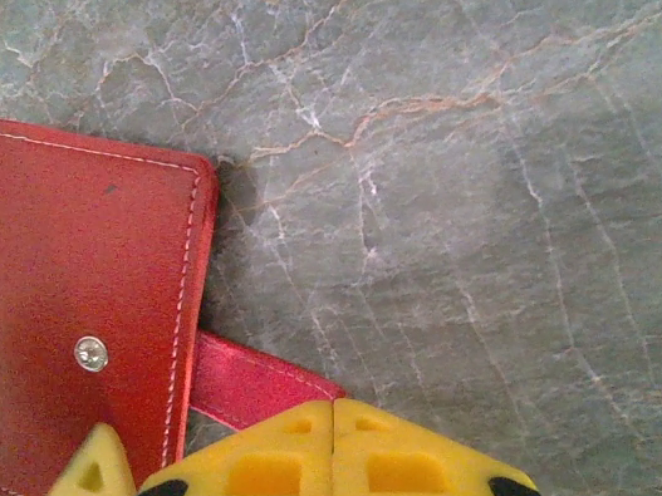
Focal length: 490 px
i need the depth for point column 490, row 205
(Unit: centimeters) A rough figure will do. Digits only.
9

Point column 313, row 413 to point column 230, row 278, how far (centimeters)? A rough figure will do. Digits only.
5

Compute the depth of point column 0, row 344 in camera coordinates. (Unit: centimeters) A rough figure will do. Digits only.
14

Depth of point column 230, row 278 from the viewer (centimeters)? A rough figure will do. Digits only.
12

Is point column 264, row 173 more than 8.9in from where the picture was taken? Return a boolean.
false

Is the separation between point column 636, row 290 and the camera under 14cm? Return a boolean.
true

